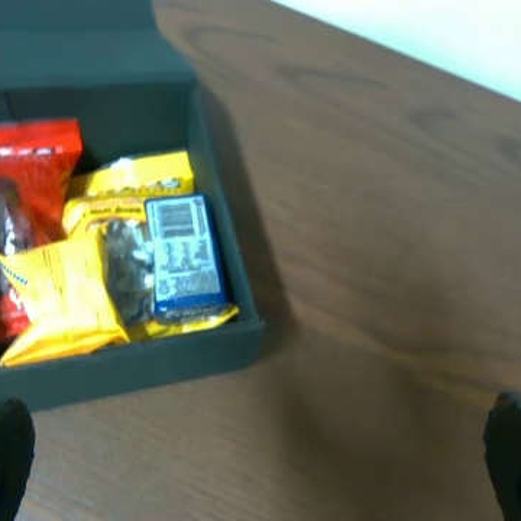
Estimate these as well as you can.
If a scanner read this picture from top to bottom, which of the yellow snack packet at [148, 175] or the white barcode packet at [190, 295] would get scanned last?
the white barcode packet
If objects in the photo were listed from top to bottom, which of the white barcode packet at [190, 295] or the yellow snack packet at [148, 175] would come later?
the white barcode packet
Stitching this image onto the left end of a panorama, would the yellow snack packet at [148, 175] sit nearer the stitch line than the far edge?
no
